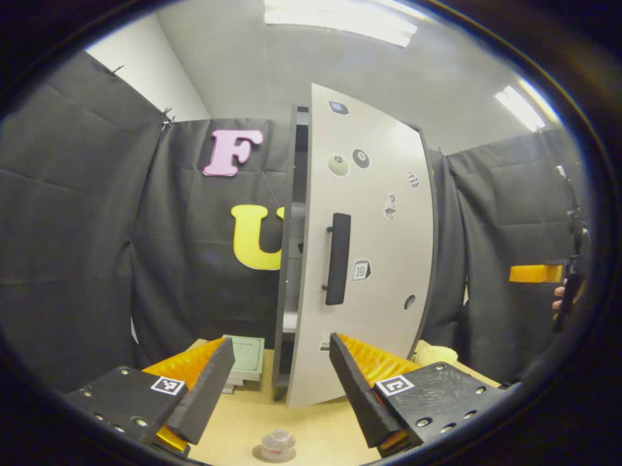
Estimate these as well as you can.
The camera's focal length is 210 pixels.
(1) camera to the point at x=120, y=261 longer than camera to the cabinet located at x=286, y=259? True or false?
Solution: true
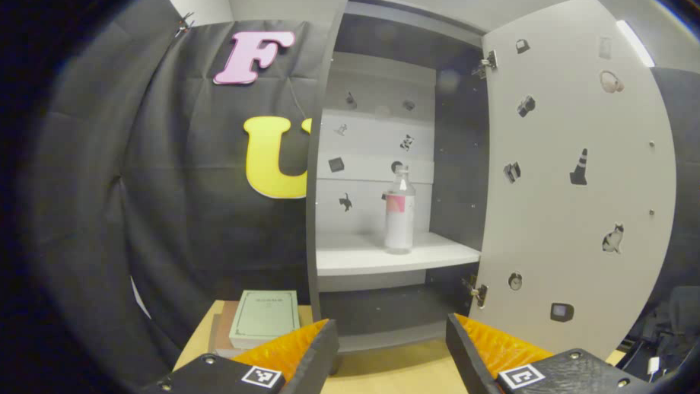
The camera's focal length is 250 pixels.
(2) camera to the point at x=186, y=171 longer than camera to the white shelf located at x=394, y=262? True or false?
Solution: true
